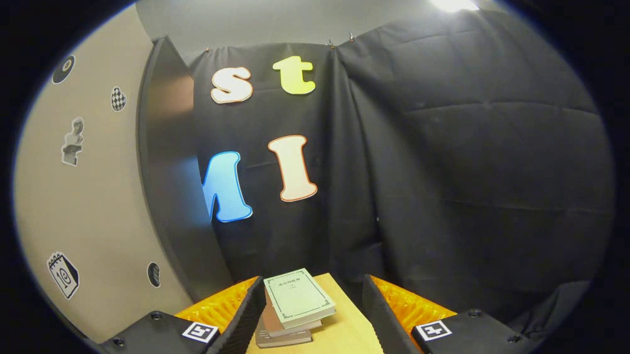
What's the camera depth reading for pixel (290, 164) (mm)? Roughly is fine. Answer: Its depth is about 821 mm.
Where along the depth axis is pixel (460, 148), counting from the camera (mm)? Roughly is fine. Answer: That's 526 mm.
Estimate depth: pixel (146, 137). Measure in mm. Roughly is fine. Answer: The camera is 228 mm from pixel (146, 137).
does pixel (310, 178) exceed 2000 mm in distance from the camera
Reply YES or NO. Answer: NO.
What's the distance to pixel (461, 234) from the camera position (mm)? Roughly is fine. Answer: Approximately 532 mm.
Tell me if pixel (213, 326) is beyond 40 mm from the camera. Reply YES or NO. Answer: YES.
Pixel (254, 195): more than 2000 mm from the lens or not? Reply YES or NO. Answer: NO.
